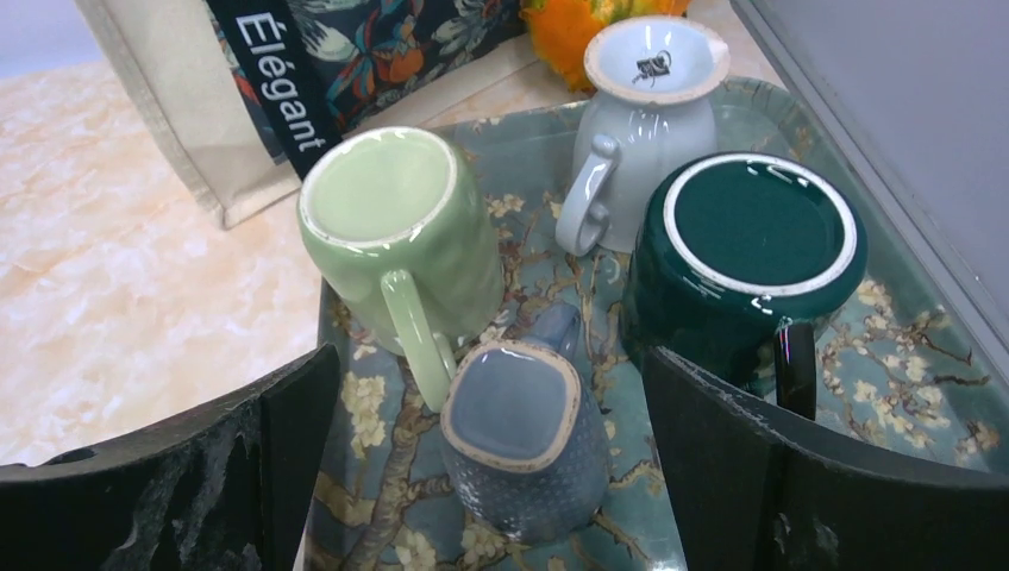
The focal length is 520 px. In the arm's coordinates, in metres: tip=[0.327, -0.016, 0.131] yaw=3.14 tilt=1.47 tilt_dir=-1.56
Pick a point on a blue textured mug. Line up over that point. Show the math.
Blue textured mug: at (524, 445)
Going straight down, the gripper lands at: (500, 389)
Offset right in the image: about 0.007 m
Offset up in the image: about -0.018 m
Image right, in the arm's axes = (cos(yaw), sin(yaw)) = (cos(3.14), sin(3.14)) = (-1.000, 0.002)
Image up, in the arm's axes = (-sin(yaw), cos(yaw)) = (-0.002, -1.000)
Move = offset right * image right + offset up * image up = 0.007 * (-1.000, 0.002) + (-0.018) * (-0.002, -1.000) = (-0.007, 0.018) m
New position = tip + move = (0.327, -0.016) + (-0.007, 0.018) = (0.320, 0.002) m
Distance to move = sqrt((-0.007)^2 + 0.018^2) = 0.019 m
Already lined up (within 0.02 m)? 0.019 < 0.02, so yes
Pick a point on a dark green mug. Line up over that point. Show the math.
Dark green mug: at (747, 261)
Going straight down, the gripper lands at: (500, 389)
Offset right in the image: about 0.090 m
Offset up in the image: about 0.047 m
Image right, in the arm's axes = (cos(yaw), sin(yaw)) = (cos(3.14), sin(3.14)) = (-1.000, 0.002)
Image up, in the arm's axes = (-sin(yaw), cos(yaw)) = (-0.002, -1.000)
Move = offset right * image right + offset up * image up = 0.090 * (-1.000, 0.002) + 0.047 * (-0.002, -1.000) = (-0.090, -0.047) m
New position = tip + move = (0.327, -0.016) + (-0.090, -0.047) = (0.237, -0.063) m
Distance to move = sqrt((-0.090)^2 + (-0.047)^2) = 0.102 m
Already lined up (within 0.02 m)? 0.102 >= 0.02, so no
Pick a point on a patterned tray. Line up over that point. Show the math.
Patterned tray: at (913, 399)
Going straight down, the gripper lands at: (500, 389)
Offset right in the image: about 0.182 m
Offset up in the image: about 0.024 m
Image right, in the arm's axes = (cos(yaw), sin(yaw)) = (cos(3.14), sin(3.14)) = (-1.000, 0.002)
Image up, in the arm's axes = (-sin(yaw), cos(yaw)) = (-0.002, -1.000)
Move = offset right * image right + offset up * image up = 0.182 * (-1.000, 0.002) + 0.024 * (-0.002, -1.000) = (-0.182, -0.024) m
New position = tip + move = (0.327, -0.016) + (-0.182, -0.024) = (0.145, -0.040) m
Distance to move = sqrt((-0.182)^2 + (-0.024)^2) = 0.184 m
Already lined up (within 0.02 m)? 0.184 >= 0.02, so no
